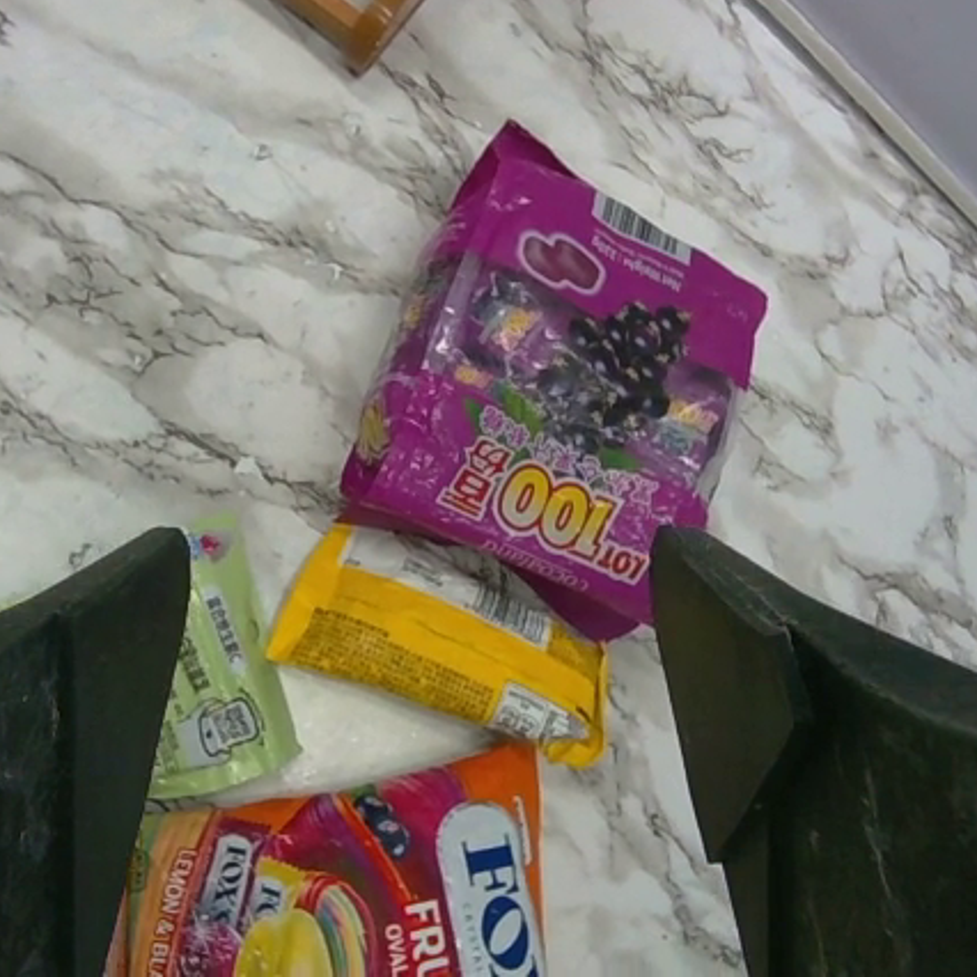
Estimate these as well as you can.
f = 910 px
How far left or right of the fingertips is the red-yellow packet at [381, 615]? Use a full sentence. The lateral move that lines the hand up with the red-yellow packet at [381, 615] is 20 millimetres to the left.
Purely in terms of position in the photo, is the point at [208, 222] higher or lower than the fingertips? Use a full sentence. The point at [208, 222] is higher in the photo.
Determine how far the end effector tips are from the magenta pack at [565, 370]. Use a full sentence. The distance from the fingertips to the magenta pack at [565, 370] is 192 millimetres.
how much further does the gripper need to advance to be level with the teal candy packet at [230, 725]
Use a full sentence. In the pointing direction, the distance still to close between the jaws and the teal candy packet at [230, 725] is 36 millimetres.
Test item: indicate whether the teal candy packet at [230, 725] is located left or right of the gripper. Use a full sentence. For alignment with the teal candy packet at [230, 725], the direction of travel is left.
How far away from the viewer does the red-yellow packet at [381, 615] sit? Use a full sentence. The depth at the red-yellow packet at [381, 615] is 320 millimetres.
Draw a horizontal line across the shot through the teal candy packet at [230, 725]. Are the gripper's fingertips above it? Yes.
